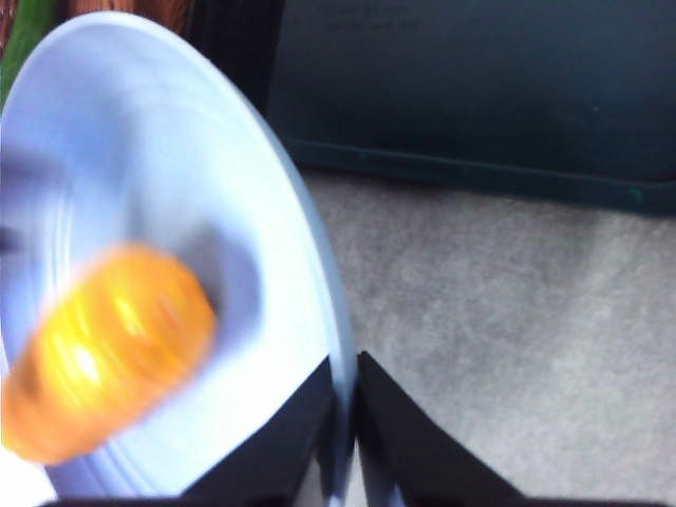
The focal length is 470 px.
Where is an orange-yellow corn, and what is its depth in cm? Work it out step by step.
Pixel: (106, 354)
Opposite edges: (49, 310), (149, 410)
Size in the image = sqrt((149 - 49)**2 + (410 - 310)**2) = 141 px
Physical size ~ 4.5 cm
Distance = focal length * physical size / size in the image = 470 * 4.5 / 141 = 15.0 cm
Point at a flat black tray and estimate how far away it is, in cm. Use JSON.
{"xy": [475, 85], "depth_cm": 19.6}
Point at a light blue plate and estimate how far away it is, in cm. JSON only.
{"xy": [158, 158], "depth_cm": 15.7}
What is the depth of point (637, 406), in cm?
16.6
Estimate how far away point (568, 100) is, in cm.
17.7
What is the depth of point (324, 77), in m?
0.235
